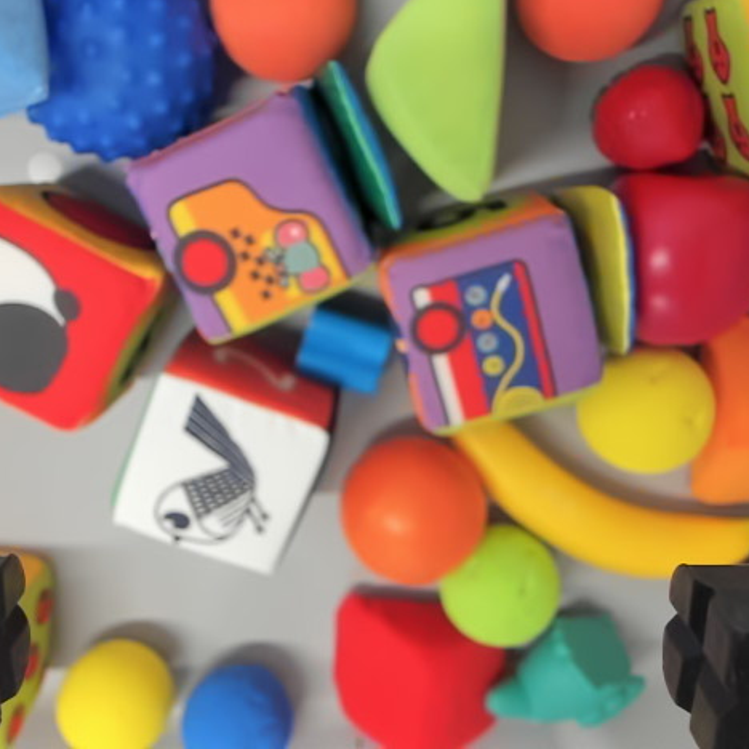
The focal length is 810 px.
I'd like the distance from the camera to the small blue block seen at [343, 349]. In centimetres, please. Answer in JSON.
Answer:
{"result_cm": 38.5}
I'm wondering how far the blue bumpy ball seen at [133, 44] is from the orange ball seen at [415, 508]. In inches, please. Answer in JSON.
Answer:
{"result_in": 9.0}
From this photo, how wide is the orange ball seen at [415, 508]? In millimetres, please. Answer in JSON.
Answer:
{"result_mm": 70}
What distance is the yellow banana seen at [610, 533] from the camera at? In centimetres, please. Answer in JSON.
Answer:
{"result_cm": 40.7}
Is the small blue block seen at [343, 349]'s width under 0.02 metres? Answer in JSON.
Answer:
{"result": false}
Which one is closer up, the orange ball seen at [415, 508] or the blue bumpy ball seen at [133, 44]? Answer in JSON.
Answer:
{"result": "blue bumpy ball"}
